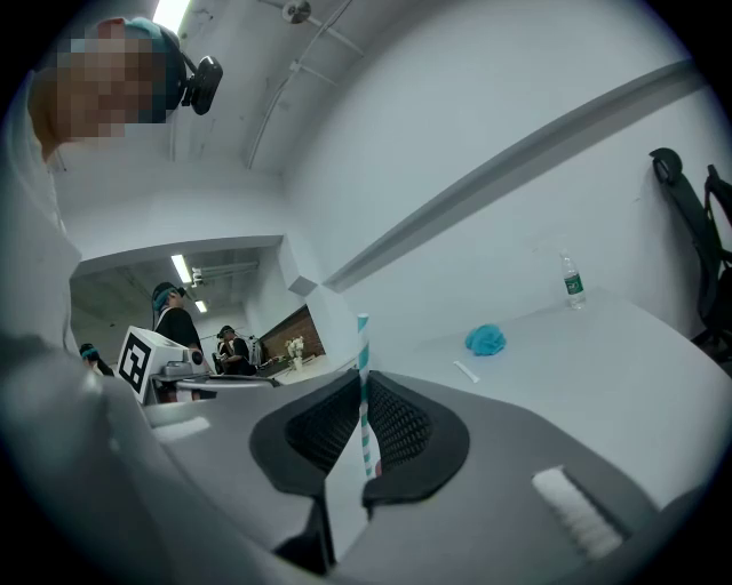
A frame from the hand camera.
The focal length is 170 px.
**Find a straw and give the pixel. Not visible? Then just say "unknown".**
(364, 343)

